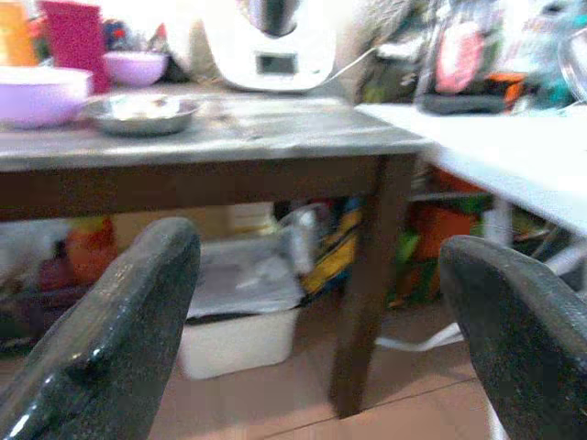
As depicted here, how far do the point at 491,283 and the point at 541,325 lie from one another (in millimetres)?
16

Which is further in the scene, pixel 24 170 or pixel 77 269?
pixel 77 269

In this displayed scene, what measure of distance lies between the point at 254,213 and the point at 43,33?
2.155 feet

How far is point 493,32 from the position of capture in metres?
0.917

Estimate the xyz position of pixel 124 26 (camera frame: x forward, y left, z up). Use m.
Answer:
(0.913, 0.430, 0.479)

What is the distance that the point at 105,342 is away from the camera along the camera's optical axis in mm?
57

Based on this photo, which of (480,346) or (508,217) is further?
(508,217)

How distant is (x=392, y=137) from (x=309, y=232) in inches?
20.80

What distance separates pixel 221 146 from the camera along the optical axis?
0.471m

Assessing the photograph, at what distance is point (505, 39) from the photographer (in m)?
0.915

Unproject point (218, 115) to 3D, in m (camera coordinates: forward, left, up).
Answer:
(0.622, 0.132, 0.173)

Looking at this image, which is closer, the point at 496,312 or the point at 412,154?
the point at 496,312

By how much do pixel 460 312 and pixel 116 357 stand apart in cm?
7.7

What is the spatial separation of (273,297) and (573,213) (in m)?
0.664

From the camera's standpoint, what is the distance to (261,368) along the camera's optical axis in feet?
3.415

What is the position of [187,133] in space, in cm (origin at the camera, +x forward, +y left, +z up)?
(51.6, 15.4, 11.9)

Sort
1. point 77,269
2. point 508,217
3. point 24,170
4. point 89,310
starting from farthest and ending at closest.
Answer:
1. point 77,269
2. point 508,217
3. point 24,170
4. point 89,310

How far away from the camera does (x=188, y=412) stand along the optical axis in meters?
0.907

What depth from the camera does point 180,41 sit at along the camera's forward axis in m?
0.946

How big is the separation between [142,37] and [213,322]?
2.420 ft

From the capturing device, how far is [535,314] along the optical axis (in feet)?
0.211

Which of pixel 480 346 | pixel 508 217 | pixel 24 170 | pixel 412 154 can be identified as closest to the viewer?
pixel 480 346

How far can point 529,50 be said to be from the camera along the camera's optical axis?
3.095 feet
